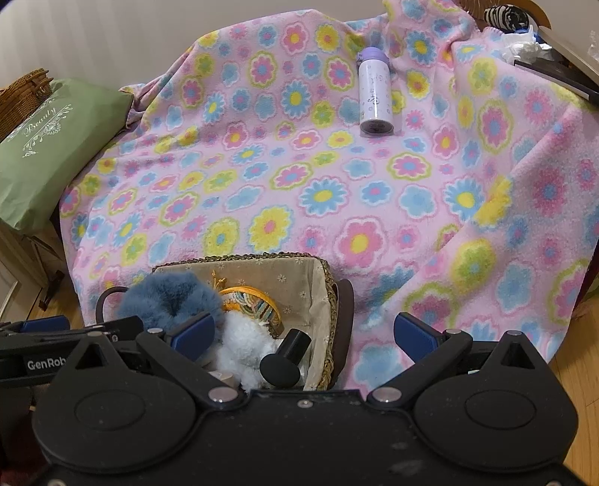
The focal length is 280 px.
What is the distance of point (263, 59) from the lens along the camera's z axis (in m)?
0.49

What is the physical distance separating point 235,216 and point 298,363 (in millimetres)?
209

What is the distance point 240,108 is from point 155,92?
0.879ft

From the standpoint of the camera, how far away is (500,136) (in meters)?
0.25

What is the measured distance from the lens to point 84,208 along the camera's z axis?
1.536ft

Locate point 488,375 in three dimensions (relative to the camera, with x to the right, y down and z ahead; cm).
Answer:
(4.7, 3.3, 5.6)

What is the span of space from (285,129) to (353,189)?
262 mm

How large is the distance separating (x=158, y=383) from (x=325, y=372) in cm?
16.2

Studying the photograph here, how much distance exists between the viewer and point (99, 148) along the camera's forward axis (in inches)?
20.41

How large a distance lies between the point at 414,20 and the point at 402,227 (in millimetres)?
421

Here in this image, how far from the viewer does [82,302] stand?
14.26 inches

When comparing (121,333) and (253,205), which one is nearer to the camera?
(121,333)

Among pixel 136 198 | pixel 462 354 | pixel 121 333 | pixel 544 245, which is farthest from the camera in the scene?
pixel 136 198

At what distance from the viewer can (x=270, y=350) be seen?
253 millimetres

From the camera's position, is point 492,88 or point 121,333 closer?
point 121,333

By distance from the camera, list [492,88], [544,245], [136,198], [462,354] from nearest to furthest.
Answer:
[462,354]
[544,245]
[492,88]
[136,198]

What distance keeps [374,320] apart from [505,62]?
36.6 cm

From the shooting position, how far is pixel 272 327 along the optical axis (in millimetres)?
302

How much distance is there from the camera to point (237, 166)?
0.49 m

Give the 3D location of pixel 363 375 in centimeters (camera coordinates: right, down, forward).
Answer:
(5.6, 12.7, 25.6)

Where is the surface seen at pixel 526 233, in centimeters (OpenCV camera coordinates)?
(21.7, -1.4, 21.4)

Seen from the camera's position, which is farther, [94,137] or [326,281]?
[94,137]

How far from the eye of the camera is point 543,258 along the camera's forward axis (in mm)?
208
